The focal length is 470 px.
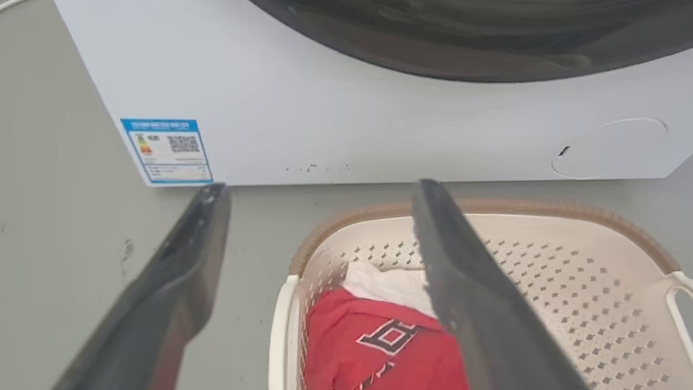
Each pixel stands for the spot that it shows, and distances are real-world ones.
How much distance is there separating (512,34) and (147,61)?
27.1cm

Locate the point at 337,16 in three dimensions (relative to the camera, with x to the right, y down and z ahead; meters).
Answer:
(-0.006, -0.115, 0.290)

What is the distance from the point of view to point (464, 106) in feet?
1.383

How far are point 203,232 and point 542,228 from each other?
36.2 cm

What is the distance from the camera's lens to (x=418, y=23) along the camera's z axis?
0.987 feet

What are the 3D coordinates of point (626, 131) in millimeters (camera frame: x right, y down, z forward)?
(284, -65, 472)

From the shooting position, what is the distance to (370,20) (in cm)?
29.6

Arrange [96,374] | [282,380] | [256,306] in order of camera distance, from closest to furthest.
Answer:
[96,374], [282,380], [256,306]

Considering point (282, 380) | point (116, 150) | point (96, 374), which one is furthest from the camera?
point (116, 150)

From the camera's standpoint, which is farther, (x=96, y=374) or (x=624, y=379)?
(x=624, y=379)

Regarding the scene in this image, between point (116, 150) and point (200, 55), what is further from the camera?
point (116, 150)

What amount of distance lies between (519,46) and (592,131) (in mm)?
201

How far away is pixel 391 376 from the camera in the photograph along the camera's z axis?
0.365 meters

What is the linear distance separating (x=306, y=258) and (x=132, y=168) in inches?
12.62

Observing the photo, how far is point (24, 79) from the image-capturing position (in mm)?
629

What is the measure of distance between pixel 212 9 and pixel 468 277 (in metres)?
0.299

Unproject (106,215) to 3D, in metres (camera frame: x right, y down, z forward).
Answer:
(-0.274, 0.023, 0.520)

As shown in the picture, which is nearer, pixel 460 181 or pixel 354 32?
pixel 354 32

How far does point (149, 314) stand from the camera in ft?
0.239

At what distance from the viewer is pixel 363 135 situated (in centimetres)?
45.1

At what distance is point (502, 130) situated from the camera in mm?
457

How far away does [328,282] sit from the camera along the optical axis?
15.81 inches

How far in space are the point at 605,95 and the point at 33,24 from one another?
0.806 meters
